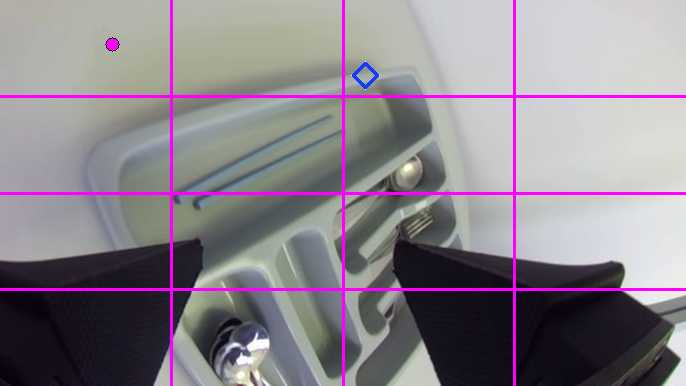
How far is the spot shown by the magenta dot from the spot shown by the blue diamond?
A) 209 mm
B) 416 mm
A
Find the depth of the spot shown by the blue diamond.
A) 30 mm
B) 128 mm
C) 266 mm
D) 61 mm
C
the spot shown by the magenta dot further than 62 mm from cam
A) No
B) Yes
B
